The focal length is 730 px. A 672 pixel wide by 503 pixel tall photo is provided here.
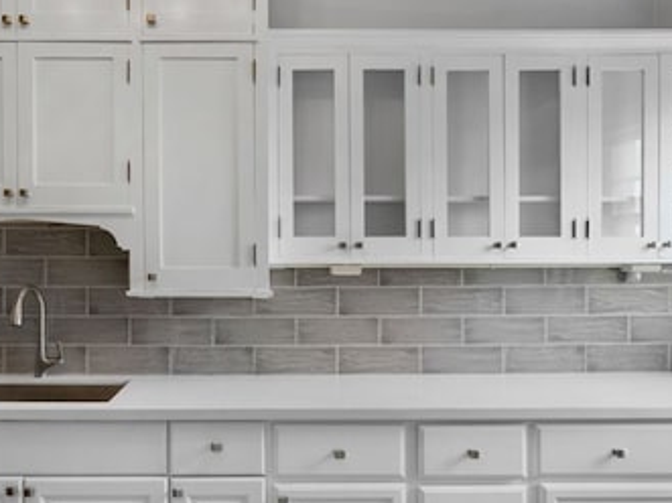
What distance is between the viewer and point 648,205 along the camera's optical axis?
2.91 m

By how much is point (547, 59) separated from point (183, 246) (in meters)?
1.51

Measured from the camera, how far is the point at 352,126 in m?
2.74

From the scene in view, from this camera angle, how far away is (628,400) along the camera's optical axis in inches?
98.5

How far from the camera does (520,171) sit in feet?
9.35

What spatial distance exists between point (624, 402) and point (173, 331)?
162cm

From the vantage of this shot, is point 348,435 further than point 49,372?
No

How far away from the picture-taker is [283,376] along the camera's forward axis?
288 centimetres

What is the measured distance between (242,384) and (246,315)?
0.35m

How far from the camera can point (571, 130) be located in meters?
2.87

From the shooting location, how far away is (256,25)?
255cm

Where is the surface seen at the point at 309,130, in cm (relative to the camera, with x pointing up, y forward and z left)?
(45, 274, 11)

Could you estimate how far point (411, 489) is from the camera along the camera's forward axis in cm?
232

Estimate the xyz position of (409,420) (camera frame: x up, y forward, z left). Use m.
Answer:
(-0.54, 2.33, -0.22)

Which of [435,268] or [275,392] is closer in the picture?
[275,392]

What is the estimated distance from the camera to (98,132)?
248 centimetres

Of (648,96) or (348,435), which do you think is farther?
(648,96)

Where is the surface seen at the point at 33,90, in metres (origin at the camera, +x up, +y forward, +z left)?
(0.57, 2.44, 1.06)

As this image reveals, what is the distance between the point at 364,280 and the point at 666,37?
4.68ft

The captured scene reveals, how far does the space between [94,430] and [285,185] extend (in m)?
1.11

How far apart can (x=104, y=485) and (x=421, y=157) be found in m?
1.61
